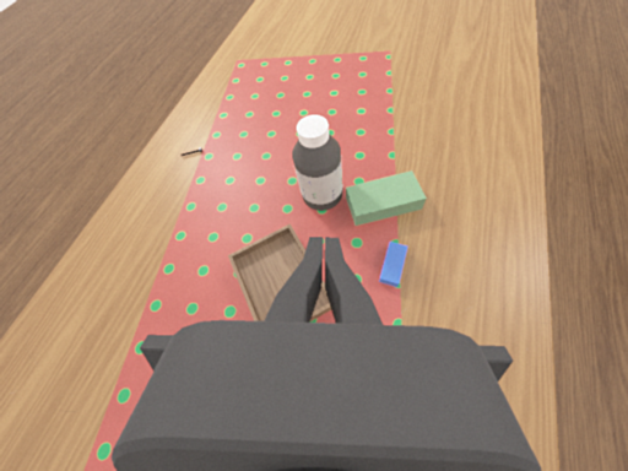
Q1. What's the approach distance from the fingertips to the bottle (cm)? No need to be exact.
A1. 16

Q2. What distance is the tray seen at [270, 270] from the camera at (cm)? No need to be exact.
A2. 32

Q3. What is the depth value of the block seen at [393, 264] (cm)? No need to be exact.
A3. 30

Q4. What is the depth gap between the gripper fingertips and the block seen at [384, 198], along the approach direction only (cm)? No need to be exact.
A4. 18

Q5. How much farther forward along the gripper's axis is the spot at pixel [445, 248] than the fingertips (cm)? No need to be exact.
A5. 14

Q6. sideways offset the tray vs gripper
(Unit: cm) No need to be exact.
A6. left: 6

Q7. In this picture, the block seen at [393, 264] is left of the gripper or right?
A7. right

